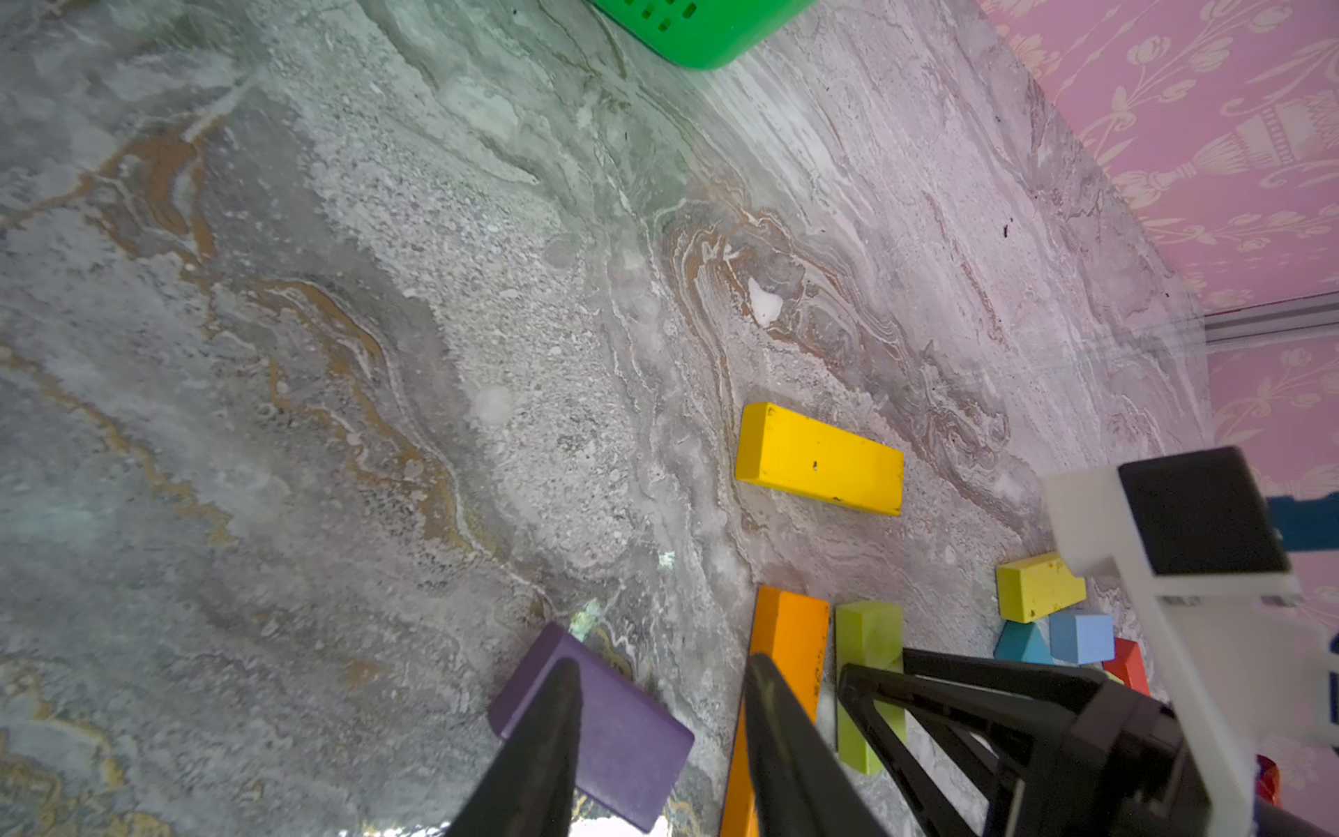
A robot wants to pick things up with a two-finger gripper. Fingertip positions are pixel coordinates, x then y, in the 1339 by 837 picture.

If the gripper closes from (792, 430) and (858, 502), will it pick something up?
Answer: No

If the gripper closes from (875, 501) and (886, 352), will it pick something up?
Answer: No

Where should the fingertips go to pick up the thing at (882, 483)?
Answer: [[812, 527], [824, 407]]

